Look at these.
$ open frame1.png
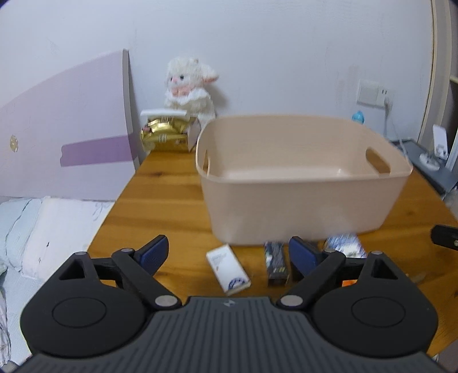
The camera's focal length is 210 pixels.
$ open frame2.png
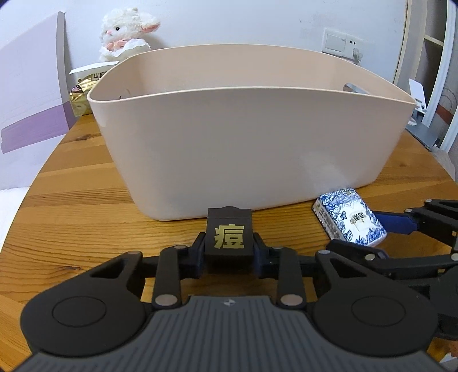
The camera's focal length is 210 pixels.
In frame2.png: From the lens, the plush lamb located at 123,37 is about fourteen inches away.
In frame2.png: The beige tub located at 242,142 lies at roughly five inches from the camera.
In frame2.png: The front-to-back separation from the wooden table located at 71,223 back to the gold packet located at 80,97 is six inches.
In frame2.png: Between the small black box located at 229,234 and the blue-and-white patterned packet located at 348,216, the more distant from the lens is the blue-and-white patterned packet.
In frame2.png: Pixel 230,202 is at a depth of seven inches.
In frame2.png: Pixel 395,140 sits six inches from the camera.
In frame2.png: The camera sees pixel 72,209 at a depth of seven inches.
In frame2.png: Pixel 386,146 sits six inches from the camera.
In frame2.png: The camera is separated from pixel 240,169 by six inches.
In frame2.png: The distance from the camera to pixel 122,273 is three inches.
